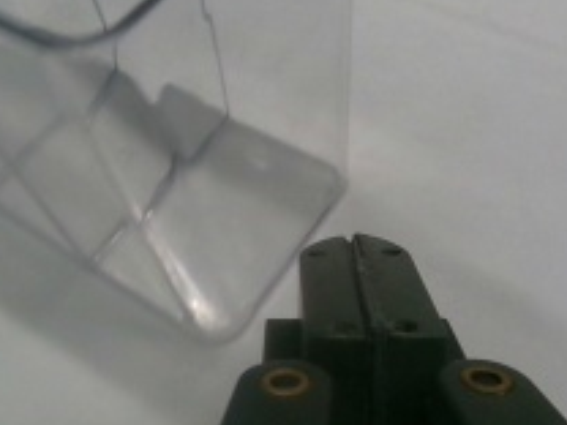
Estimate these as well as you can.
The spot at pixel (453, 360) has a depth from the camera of 7.3 cm.
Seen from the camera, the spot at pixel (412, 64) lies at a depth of 18.2 cm.
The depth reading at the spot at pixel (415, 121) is 16.9 cm.
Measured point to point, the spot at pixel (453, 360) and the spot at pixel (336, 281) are 2.4 cm apart.
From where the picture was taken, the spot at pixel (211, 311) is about 14.0 cm away.
